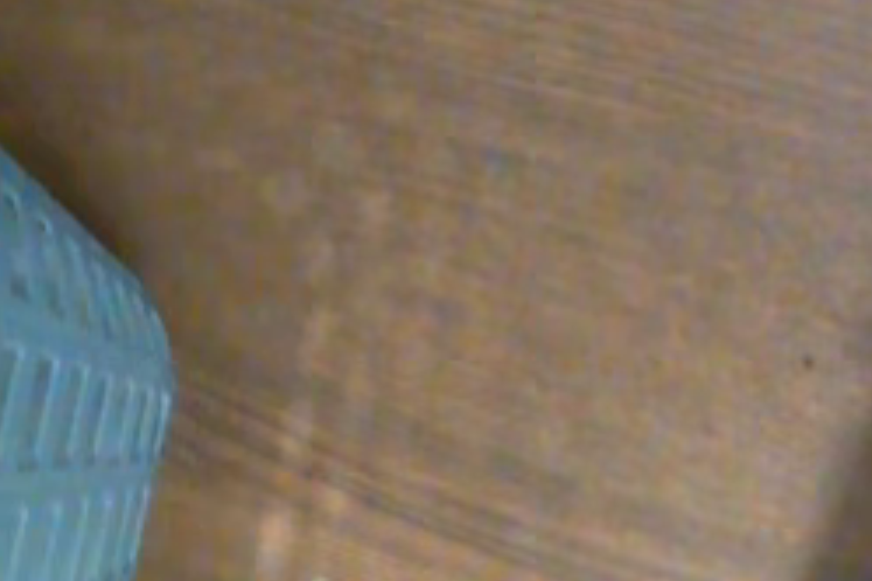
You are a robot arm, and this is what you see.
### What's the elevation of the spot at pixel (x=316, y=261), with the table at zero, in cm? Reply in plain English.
Its height is 0.0 cm.

